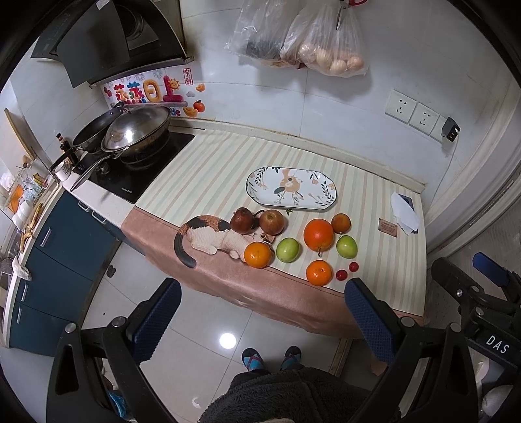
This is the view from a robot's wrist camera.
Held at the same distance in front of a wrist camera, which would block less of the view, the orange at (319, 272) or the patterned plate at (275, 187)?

The orange

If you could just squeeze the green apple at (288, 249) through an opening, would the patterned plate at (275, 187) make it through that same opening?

No

